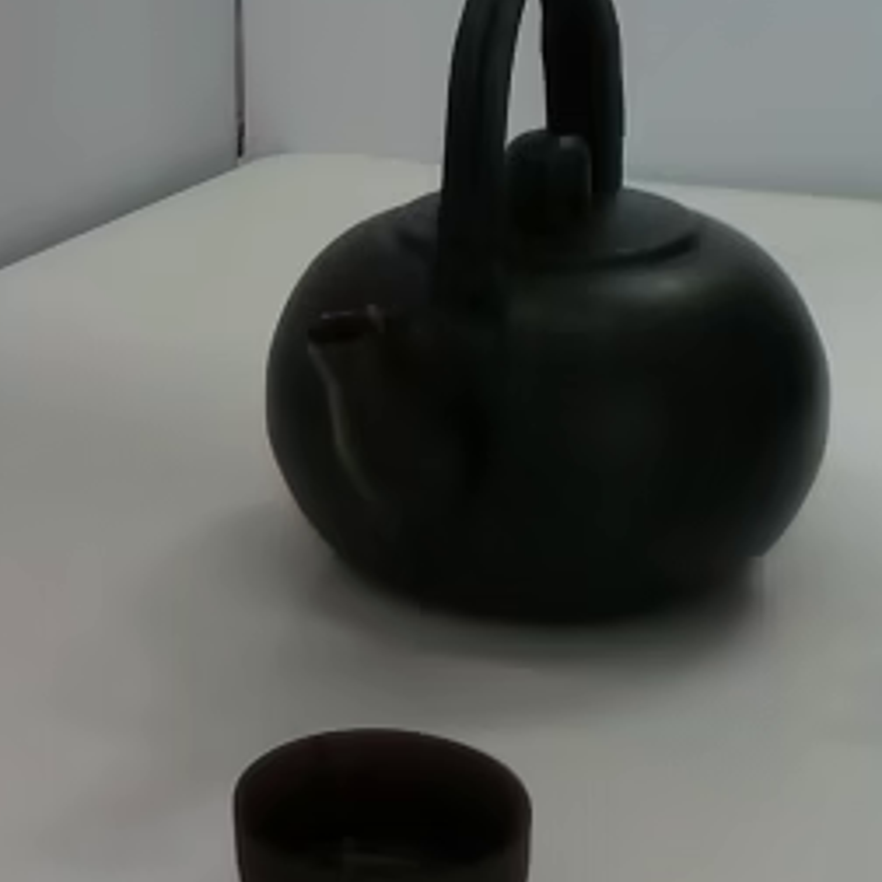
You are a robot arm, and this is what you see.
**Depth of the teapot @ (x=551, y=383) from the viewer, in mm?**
467 mm

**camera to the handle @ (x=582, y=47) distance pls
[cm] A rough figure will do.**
52 cm

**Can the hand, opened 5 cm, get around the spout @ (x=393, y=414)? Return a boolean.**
True

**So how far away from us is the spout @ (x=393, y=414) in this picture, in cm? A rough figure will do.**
46 cm

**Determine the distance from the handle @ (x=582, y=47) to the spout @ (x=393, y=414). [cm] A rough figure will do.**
12 cm

